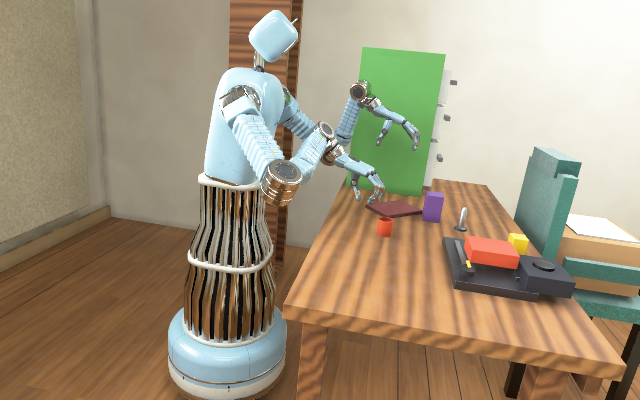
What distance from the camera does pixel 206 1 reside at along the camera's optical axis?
2.608 metres

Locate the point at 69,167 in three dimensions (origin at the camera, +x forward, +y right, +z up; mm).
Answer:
(2529, -1515, 197)

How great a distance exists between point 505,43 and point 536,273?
1807mm

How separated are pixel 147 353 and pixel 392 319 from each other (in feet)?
4.371

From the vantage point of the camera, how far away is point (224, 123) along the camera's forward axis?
1.323 metres

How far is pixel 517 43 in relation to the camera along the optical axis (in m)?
2.373

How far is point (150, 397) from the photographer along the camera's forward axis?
1573mm

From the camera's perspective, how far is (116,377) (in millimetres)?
1652

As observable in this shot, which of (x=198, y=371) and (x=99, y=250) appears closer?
(x=198, y=371)

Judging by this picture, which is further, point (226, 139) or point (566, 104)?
point (566, 104)

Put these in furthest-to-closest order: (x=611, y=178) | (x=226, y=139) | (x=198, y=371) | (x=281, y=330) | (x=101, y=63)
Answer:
(x=101, y=63)
(x=611, y=178)
(x=281, y=330)
(x=198, y=371)
(x=226, y=139)

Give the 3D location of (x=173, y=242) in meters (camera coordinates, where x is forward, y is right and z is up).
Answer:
(2.861, -1.002, -0.291)

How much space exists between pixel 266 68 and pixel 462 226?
1.240m

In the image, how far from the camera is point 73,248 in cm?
264.4

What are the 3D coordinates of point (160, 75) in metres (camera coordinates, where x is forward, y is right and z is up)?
(2.798, -1.067, 0.833)

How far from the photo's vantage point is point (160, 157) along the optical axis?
2973 millimetres

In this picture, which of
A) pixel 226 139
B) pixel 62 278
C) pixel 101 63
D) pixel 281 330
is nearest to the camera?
pixel 226 139

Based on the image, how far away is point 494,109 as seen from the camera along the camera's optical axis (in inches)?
98.22

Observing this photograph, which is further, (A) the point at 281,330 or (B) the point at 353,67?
(B) the point at 353,67

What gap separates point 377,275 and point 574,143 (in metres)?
2.008

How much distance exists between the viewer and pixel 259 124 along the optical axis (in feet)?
3.774

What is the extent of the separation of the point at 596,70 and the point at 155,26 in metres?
2.670

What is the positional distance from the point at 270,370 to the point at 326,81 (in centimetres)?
174.5
